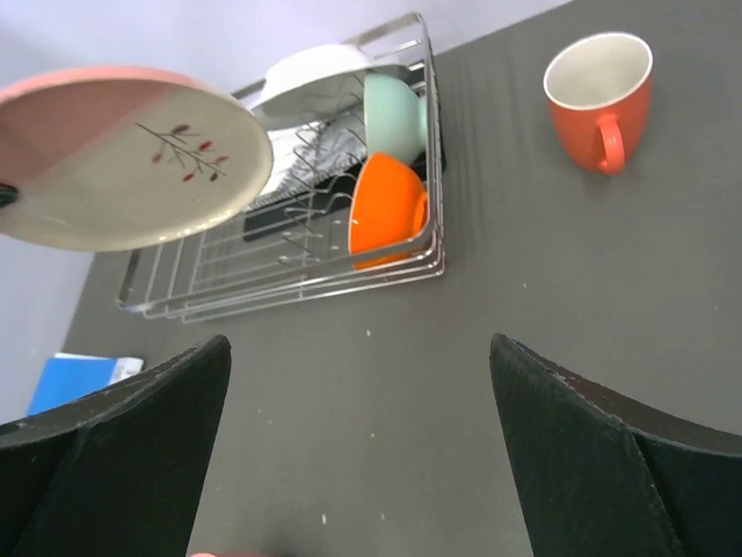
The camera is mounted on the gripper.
Question: How is the orange mug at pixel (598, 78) positioned relative to the gripper's fingertips? Answer with x, y, z in centimeters, where the camera axes are x forward, y right, z down.
Answer: 26.6, 21.4, -20.9

